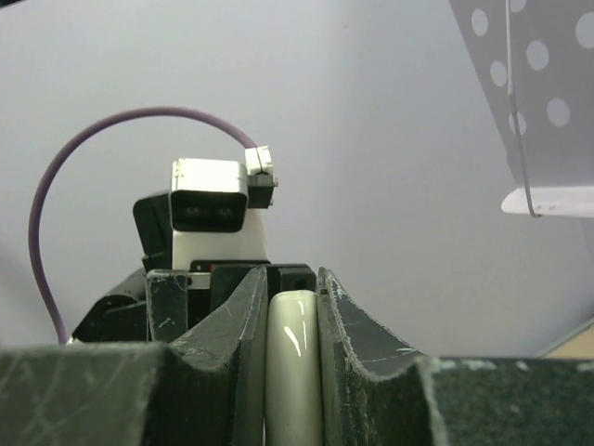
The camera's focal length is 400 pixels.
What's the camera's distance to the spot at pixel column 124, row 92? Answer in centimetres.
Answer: approximately 63.1 cm
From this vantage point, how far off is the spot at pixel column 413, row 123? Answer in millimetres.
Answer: approximately 722 mm
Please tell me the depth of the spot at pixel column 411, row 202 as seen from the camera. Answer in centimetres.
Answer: approximately 73.4 cm
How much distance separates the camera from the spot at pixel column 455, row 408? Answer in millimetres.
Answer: approximately 31 mm
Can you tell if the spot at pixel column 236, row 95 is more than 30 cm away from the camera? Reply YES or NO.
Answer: YES
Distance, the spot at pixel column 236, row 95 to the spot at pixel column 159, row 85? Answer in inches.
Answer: approximately 4.8 in
